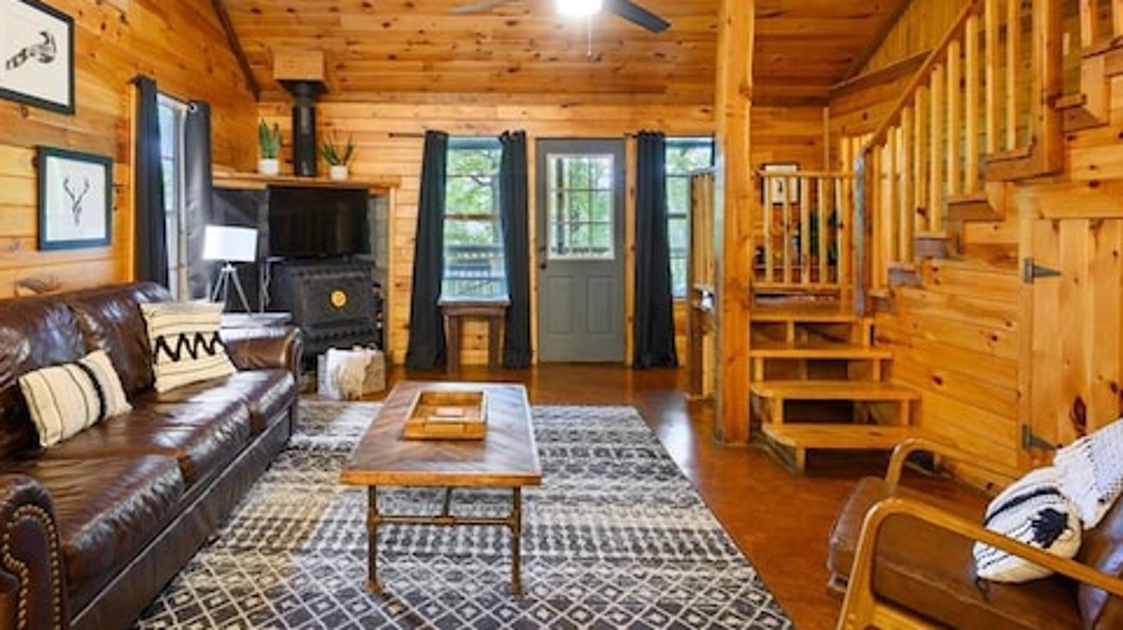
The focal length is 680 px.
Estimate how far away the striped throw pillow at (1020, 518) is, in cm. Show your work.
Opposite edges: (1033, 470), (1032, 581)
Real span ≈ 27.6 cm
Span in pixels = √((1033 - 1032)² + (581 - 470)²) = 111 px
Depth = focal length · real span / span in pixels = 680 · 27.6 / 111 = 169.1 cm
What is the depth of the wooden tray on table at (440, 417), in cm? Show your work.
Opposite edges: (406, 417), (487, 419)
Real span ≈ 32.2 cm
Span in pixels = √((487 - 406)² + (419 - 417)²) = 81 px
Depth = focal length · real span / span in pixels = 680 · 32.2 / 81 = 270.3 cm
